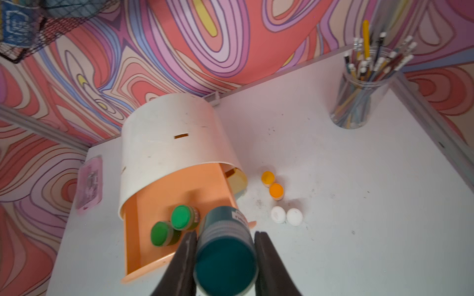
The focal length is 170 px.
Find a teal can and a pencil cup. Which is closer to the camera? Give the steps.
Teal can: pixel (226, 267), depth ≈ 7.0 cm
Pencil cup: pixel (361, 95), depth ≈ 32.4 cm
Compare the depths: 7.0 < 32.4
Closer: teal can
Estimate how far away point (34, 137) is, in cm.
64.1
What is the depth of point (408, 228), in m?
0.312
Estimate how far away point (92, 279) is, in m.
0.496
